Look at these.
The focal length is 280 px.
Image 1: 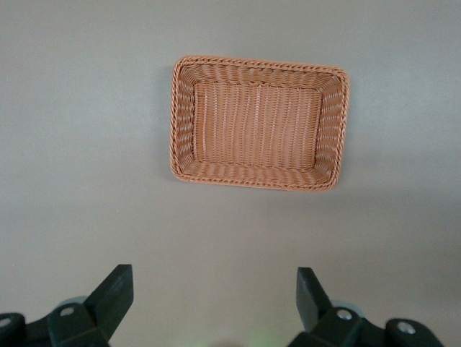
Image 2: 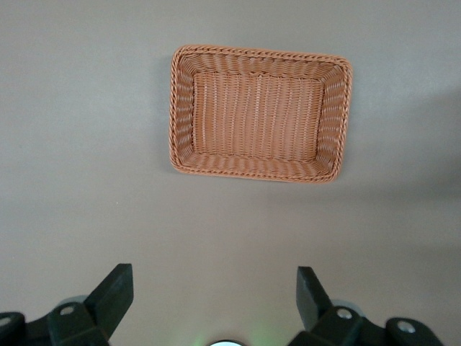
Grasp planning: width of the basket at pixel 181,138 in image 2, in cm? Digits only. 34.3
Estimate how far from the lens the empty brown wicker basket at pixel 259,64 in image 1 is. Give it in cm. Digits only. 53.2
